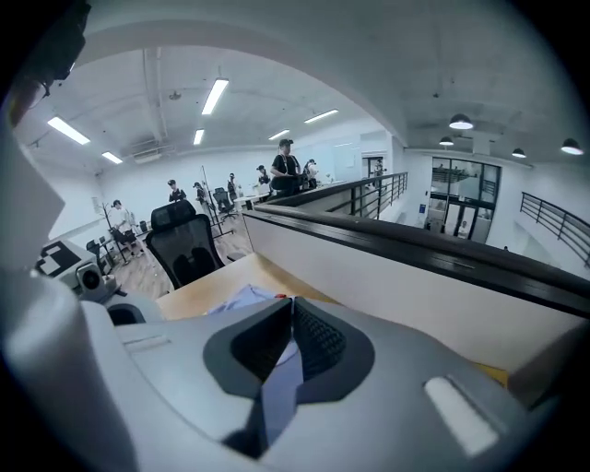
In terms of distance to the camera, between the point at (275, 140) and the point at (282, 233) the larger belongs to the point at (275, 140).
The point at (311, 173) and the point at (415, 167) are 399 centimeters apart.
The estimated depth of the point at (282, 125) from the camera is 467 centimeters.
The distance from the camera to the point at (311, 173) is 422 centimeters.
From the viewpoint of this photo, the point at (319, 290) is 50 centimeters away.
